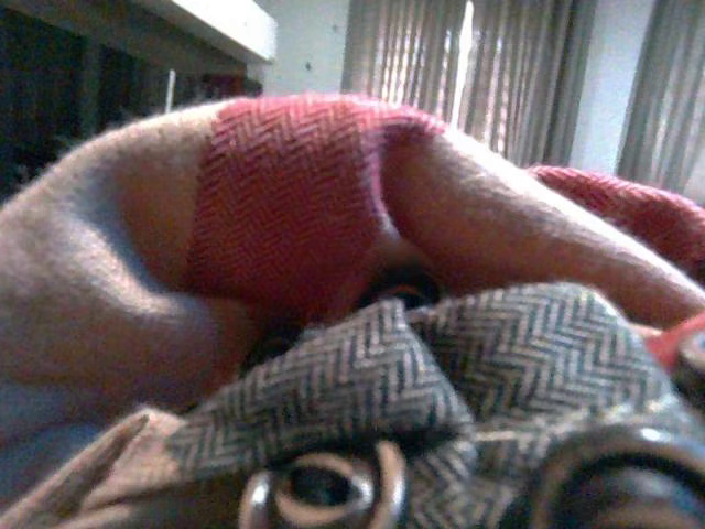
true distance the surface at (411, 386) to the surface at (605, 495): 1.0 inches
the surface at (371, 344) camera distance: 2.5 inches
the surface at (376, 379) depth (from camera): 2.4 inches
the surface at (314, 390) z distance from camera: 2.4 inches
